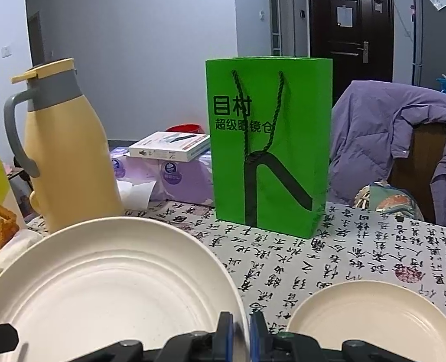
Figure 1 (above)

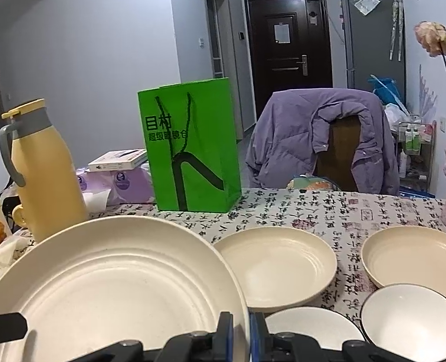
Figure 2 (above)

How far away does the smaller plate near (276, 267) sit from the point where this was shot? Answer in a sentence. The smaller plate near (276, 267) appears at a camera distance of 47.7 centimeters.
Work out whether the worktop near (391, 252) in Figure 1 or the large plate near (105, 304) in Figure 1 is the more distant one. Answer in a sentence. Of the worktop near (391, 252) in Figure 1 and the large plate near (105, 304) in Figure 1, the one farther from the camera is the worktop.
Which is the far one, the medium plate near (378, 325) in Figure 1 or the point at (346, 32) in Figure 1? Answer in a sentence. Of the medium plate near (378, 325) in Figure 1 and the point at (346, 32) in Figure 1, the camera is farther from the point at (346, 32) in Figure 1.
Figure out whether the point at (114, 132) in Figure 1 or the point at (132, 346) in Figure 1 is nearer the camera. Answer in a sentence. Between the point at (132, 346) in Figure 1 and the point at (114, 132) in Figure 1, the one that comes first in depth is the point at (132, 346) in Figure 1.
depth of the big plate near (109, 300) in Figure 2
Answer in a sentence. As far as I can tell, the big plate near (109, 300) in Figure 2 is 18.7 centimeters from the camera.
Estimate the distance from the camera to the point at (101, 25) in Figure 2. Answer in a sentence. From where the picture was taken, the point at (101, 25) in Figure 2 is about 287.9 centimeters away.
